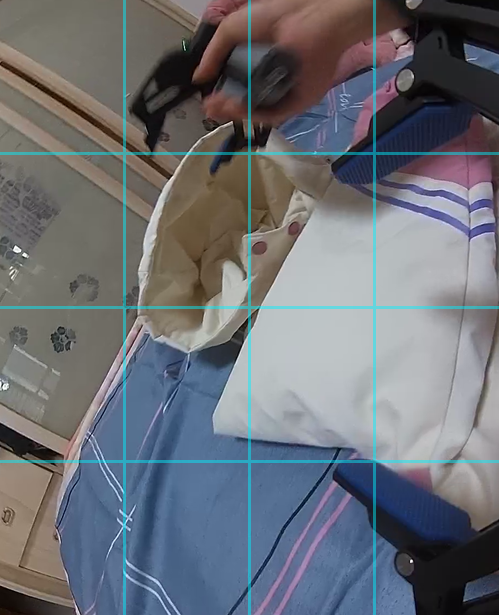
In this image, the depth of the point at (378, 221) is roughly 25 centimetres.
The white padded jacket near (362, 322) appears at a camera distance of 20 centimetres.
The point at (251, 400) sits 25 centimetres from the camera.
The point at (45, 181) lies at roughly 87 centimetres from the camera.
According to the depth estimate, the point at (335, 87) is 74 centimetres from the camera.
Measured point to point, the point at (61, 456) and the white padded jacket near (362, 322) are 105 centimetres apart.
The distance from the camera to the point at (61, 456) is 87 centimetres.
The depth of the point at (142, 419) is 50 centimetres.
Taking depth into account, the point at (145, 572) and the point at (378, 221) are 42 centimetres apart.
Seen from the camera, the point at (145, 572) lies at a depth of 26 centimetres.
